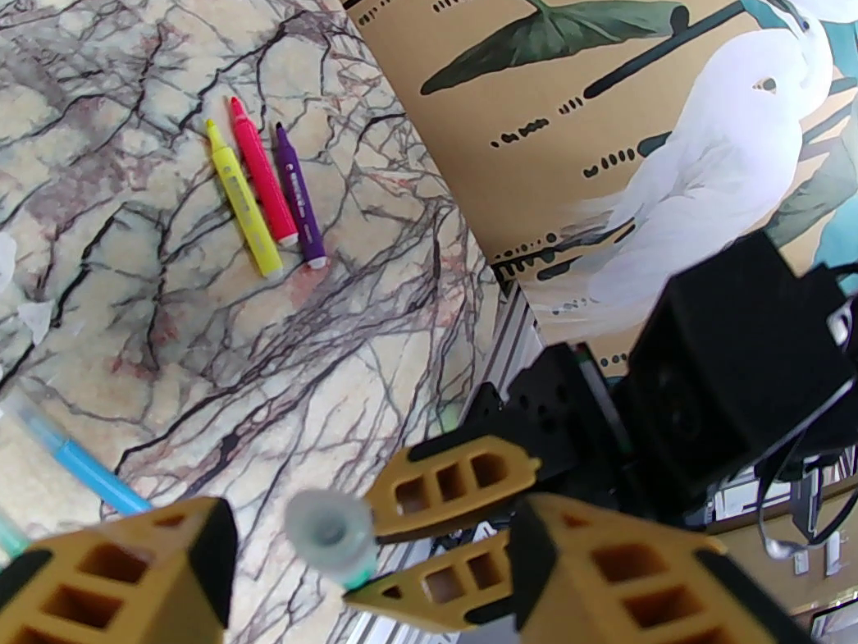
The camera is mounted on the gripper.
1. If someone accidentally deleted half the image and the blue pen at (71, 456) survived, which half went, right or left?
Right
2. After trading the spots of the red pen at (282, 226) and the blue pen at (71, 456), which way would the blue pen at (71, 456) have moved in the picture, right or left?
Right
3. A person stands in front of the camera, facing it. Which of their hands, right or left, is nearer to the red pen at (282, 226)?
Right
